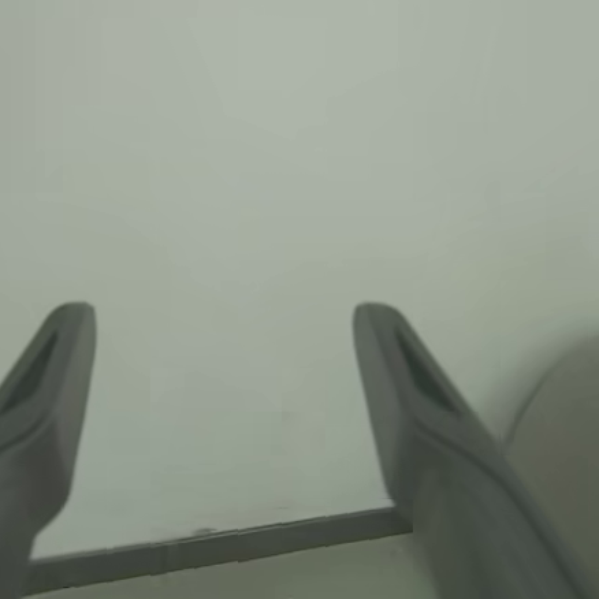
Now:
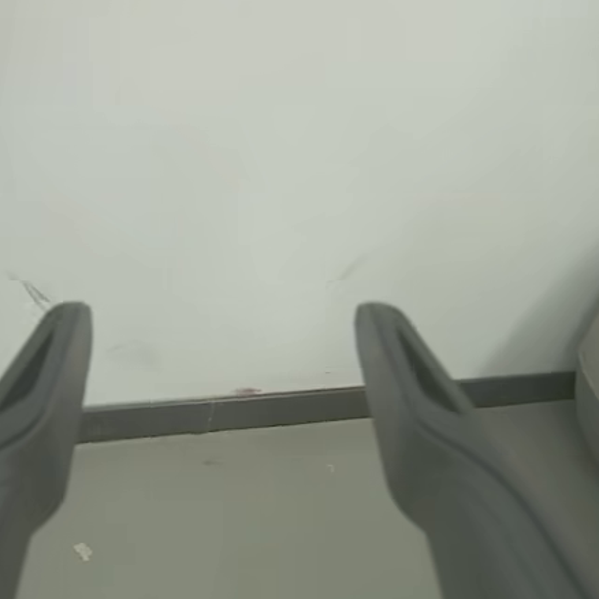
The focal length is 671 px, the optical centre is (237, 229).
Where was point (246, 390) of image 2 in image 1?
[206, 530]
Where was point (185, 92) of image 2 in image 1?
[133, 288]
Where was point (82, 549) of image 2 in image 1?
out of view
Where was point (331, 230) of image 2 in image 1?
[266, 386]
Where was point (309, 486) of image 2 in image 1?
out of view
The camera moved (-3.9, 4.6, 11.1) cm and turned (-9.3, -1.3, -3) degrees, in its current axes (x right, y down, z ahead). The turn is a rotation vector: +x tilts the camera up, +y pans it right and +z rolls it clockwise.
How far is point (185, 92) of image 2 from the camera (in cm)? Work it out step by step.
Same point in image 1: (133, 288)
Lens distortion: small
Corrected for the turn = (133, 288) rotated by (9.3, 1.3, 3) degrees = (149, 174)
Parallax in y = 174 − 92 = 82 px
Pixels from centre = 174 − 229 = -55 px
Depth = (focal length × move down − pixels from centre × move ahead) ÷ parallax = (671 × 4.6 − (-55) × 11.1) ÷ 82 = (3086.6 − (-610.5)) ÷ 82 = 3697.1 ÷ 82 = 45.1 cm
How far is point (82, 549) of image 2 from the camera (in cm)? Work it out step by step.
Same point in image 1: out of view, so can't triangulate
Estimated depth ≈ 53.8 cm
